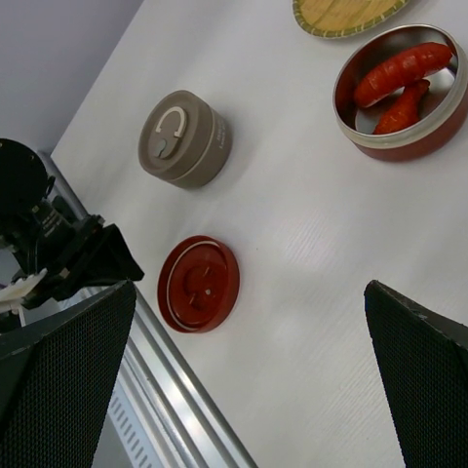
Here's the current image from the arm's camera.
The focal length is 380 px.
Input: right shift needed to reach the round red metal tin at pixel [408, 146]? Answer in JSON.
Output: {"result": true}
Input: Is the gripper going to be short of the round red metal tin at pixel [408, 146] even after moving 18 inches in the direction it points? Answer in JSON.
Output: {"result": false}
